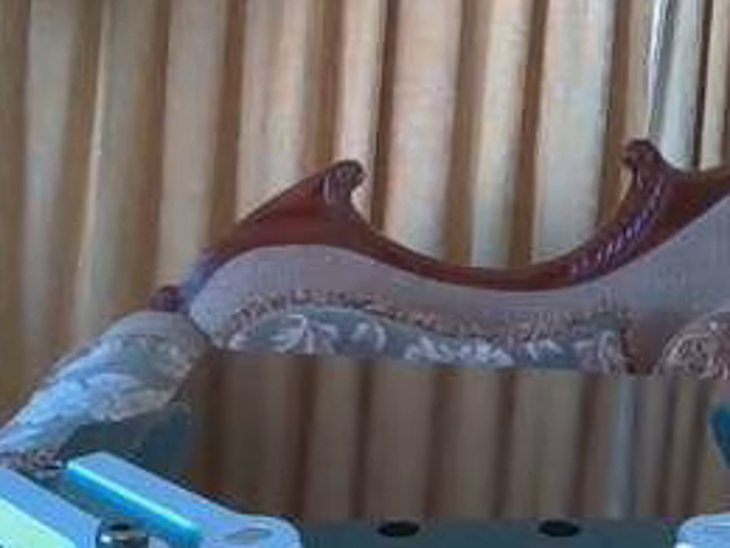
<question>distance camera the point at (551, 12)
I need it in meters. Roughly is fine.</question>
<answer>2.55</answer>
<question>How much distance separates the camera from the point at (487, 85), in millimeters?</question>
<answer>2584</answer>
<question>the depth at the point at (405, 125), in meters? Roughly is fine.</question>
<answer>2.59</answer>
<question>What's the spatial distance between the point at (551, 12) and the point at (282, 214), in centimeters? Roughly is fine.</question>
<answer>91</answer>
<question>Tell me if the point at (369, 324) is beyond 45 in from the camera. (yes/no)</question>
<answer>yes</answer>
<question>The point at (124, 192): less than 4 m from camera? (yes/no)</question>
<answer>yes</answer>
